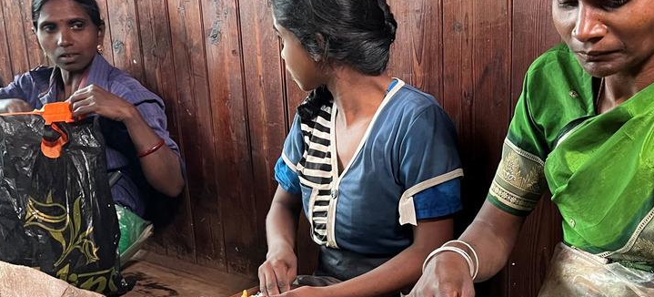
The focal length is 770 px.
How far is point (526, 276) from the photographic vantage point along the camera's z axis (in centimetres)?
189

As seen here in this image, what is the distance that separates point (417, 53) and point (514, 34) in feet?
1.04

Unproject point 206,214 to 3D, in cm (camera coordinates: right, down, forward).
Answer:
(-44, 24, 286)

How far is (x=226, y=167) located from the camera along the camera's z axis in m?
2.72

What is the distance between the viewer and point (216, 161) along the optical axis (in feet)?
9.02

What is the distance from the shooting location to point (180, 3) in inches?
105

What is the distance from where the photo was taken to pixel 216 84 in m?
2.65

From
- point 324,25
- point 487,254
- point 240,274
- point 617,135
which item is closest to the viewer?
point 617,135

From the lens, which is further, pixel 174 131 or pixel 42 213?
pixel 174 131

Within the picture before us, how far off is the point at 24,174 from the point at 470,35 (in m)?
1.37

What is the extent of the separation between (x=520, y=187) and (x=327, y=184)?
54cm

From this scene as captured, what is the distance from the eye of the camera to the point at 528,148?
1469 millimetres

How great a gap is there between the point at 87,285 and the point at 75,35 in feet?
2.99

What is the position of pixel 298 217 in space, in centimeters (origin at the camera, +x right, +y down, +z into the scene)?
(-8, 20, 223)

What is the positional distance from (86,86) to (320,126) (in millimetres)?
1129

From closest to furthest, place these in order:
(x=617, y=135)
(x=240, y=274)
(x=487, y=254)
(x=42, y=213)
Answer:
(x=617, y=135) < (x=487, y=254) < (x=42, y=213) < (x=240, y=274)

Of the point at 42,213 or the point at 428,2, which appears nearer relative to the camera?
the point at 428,2

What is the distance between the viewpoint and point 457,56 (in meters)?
1.93

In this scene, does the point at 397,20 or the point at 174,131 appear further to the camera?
the point at 174,131

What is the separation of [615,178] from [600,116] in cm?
10

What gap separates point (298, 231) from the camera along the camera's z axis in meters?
2.48

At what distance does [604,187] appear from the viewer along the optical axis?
126 cm

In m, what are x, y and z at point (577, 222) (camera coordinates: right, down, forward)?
(0.44, 0.13, 1.34)
